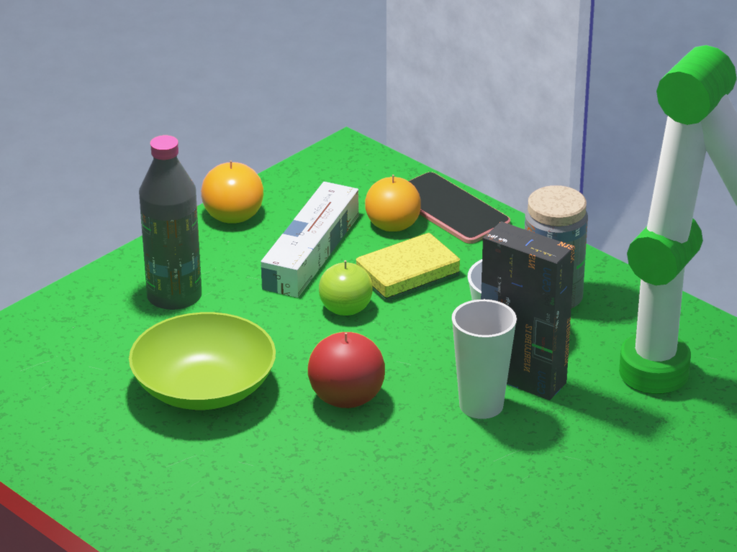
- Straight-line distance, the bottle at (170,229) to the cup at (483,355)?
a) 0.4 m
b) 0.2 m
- a
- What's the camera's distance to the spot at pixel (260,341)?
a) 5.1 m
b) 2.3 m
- b
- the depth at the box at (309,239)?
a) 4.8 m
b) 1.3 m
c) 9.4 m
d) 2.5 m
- d
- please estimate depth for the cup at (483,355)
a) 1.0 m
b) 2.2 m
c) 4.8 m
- b
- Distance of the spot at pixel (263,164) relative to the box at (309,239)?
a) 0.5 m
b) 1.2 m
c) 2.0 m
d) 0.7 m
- c
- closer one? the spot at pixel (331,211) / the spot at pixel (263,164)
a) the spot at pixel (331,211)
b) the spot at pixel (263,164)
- a
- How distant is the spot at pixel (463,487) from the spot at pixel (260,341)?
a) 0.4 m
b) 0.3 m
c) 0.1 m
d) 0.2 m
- b
